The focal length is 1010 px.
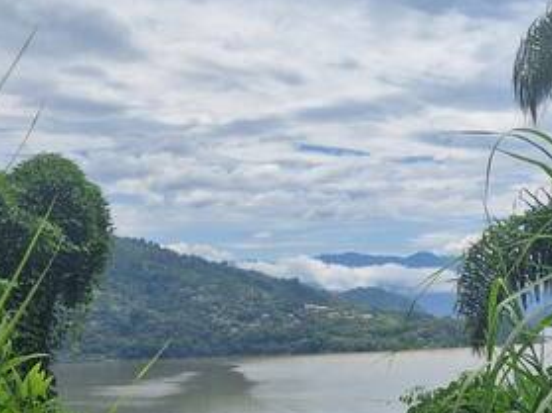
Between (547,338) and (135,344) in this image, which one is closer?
(547,338)

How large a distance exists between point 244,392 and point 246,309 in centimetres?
484

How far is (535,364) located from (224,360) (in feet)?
73.1

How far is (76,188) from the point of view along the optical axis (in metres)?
17.9

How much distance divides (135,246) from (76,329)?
10599 mm

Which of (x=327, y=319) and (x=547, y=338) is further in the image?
(x=327, y=319)

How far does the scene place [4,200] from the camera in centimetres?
1484

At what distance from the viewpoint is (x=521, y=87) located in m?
10.1

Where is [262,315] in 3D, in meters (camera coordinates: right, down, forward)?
(-0.31, 2.56, 23.91)

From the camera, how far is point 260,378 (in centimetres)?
2214

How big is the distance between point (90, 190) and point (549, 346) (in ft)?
58.1

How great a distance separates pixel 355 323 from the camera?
2211 centimetres

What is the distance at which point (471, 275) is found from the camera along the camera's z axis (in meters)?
1.33

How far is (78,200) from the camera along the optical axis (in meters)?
17.7

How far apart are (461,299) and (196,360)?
18.1m

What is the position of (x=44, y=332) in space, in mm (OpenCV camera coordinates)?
(-3421, 1900, 15589)

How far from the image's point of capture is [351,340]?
70.0 ft

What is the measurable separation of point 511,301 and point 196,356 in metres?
22.3

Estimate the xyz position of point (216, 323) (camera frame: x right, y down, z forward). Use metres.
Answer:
(-1.31, 2.63, 23.02)

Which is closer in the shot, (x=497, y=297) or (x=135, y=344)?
(x=497, y=297)

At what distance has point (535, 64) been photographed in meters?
9.94
